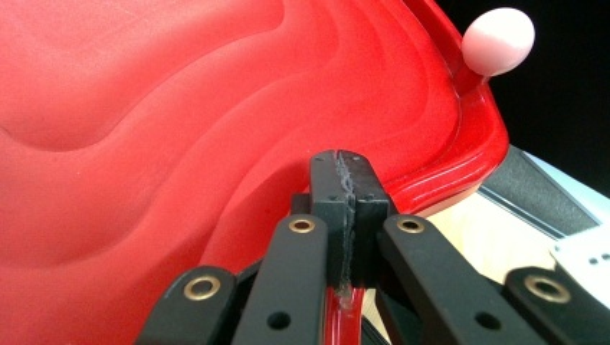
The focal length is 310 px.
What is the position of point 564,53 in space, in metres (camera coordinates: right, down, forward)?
(0.543, -0.249, 0.648)

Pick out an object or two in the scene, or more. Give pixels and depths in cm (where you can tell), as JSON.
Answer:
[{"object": "knob", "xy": [498, 39], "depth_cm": 15.7}, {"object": "red lid", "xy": [180, 108]}]

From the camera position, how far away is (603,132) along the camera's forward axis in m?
0.686

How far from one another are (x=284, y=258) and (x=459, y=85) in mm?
169

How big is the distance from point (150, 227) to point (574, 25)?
2.674 feet

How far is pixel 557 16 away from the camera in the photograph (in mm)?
610

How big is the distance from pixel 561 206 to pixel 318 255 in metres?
1.664

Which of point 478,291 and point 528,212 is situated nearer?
point 478,291

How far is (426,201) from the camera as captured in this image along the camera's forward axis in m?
0.125

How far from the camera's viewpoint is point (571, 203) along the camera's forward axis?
1334mm

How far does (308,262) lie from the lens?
6.3cm

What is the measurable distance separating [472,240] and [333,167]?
464 millimetres

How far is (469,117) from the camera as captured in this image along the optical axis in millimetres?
171

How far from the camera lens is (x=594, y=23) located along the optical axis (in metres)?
0.585

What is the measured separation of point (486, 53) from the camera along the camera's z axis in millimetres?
161

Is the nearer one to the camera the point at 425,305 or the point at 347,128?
the point at 425,305

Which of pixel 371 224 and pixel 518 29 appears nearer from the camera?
pixel 371 224

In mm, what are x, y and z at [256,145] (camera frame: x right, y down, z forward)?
(-25, -14, 161)
